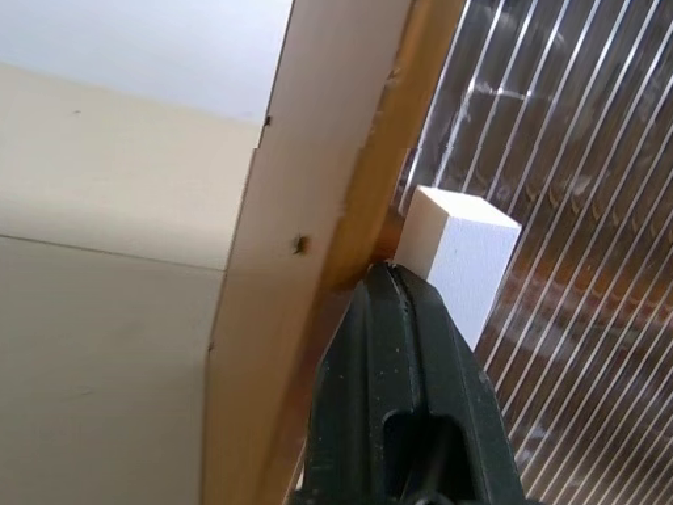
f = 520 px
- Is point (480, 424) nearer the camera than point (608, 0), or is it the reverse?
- Depth-wise, of point (480, 424) and point (608, 0), the nearer is point (480, 424).
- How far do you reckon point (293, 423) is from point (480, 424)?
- Point (293, 423) and point (480, 424) are 0.055m apart.
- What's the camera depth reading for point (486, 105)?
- Point (486, 105) has a depth from the camera of 0.110m.
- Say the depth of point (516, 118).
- Point (516, 118) sits 0.112m from the camera.
